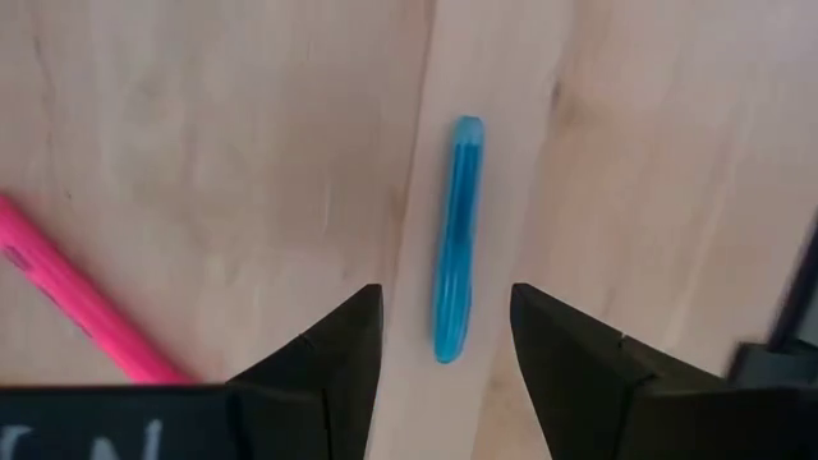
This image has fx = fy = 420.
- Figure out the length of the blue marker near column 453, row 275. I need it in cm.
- 8.9 cm
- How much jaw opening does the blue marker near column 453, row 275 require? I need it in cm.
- 1.2 cm
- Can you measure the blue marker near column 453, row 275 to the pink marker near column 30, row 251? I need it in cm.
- 12.6 cm
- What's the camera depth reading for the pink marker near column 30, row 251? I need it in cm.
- 11.4 cm
